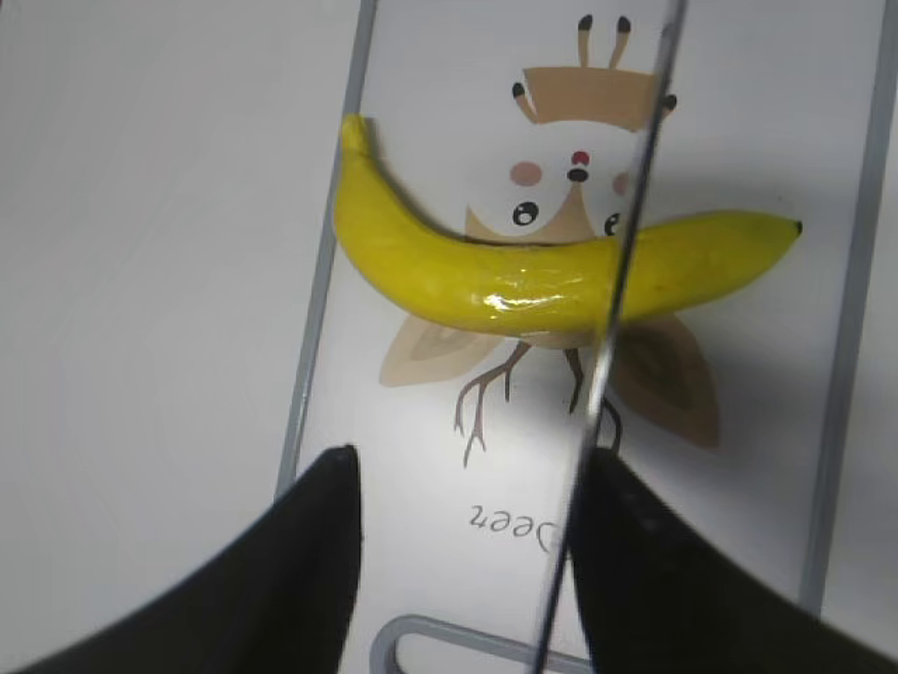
[request] If a person described the blade at x=671, y=31 as being to the left of the banana at x=494, y=288 here, did they get it right?
[reply] No
[request] Would a sideways shift to the camera's right take the gripper away from or toward the blade at x=671, y=31?
[reply] Toward
